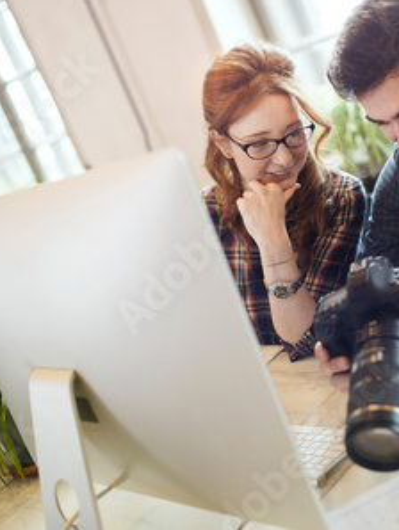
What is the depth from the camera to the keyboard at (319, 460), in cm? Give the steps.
Edge pixels: (319, 426), (319, 488)
Real size parallel to the image plane ≈ 9.0 cm
Size in pixels = 488 − 426 = 62 px
Focal length ≈ 670 px
Depth = focal length × real size ÷ size in pixels = 670 × 9.0 ÷ 62 = 97.3 cm
